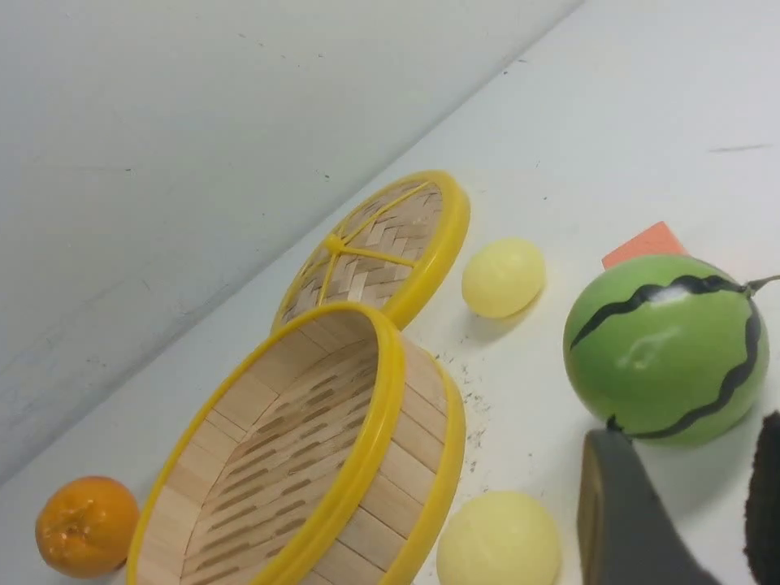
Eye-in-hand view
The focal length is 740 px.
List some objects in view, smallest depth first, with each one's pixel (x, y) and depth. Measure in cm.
yellow ball: [497, 538]; 29.8 cm
orange block: [658, 239]; 34.7 cm
yellow ball: [502, 278]; 43.3 cm
bamboo steamer basket: [332, 454]; 44.2 cm
woven bamboo steamer lid: [392, 253]; 57.1 cm
orange pumpkin: [85, 530]; 58.4 cm

